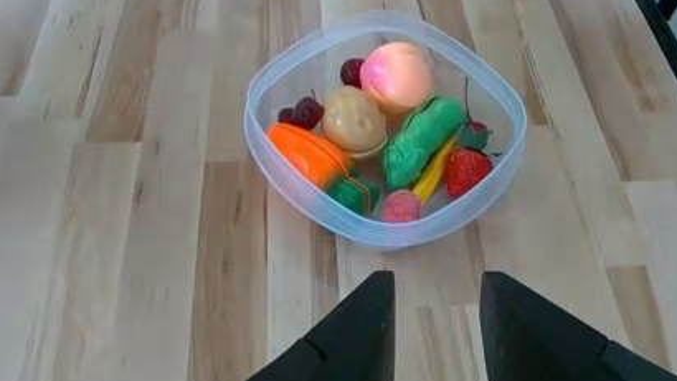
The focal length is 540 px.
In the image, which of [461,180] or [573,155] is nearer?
[461,180]

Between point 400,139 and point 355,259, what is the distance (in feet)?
0.282

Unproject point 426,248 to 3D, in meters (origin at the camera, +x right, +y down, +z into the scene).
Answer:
(0.061, 0.039, 0.358)

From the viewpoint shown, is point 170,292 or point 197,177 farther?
point 197,177

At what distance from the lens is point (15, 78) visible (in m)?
0.428

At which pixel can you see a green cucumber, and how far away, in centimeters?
(425, 141), 35.7 centimeters

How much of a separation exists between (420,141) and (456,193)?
4.3cm

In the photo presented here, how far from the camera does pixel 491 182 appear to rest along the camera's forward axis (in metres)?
0.329

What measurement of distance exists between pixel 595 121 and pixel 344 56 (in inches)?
8.47

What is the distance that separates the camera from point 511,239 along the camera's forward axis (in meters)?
0.363

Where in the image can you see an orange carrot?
(306, 152)

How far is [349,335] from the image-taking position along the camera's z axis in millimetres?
76

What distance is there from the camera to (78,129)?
15.87 inches

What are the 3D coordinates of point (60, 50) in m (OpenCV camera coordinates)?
(-0.216, -0.110, 0.447)

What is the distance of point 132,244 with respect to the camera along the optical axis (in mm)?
353

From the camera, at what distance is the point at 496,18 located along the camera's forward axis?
0.498 m

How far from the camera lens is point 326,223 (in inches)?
13.17

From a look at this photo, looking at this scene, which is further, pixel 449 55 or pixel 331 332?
pixel 449 55

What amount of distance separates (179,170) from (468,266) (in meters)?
0.210
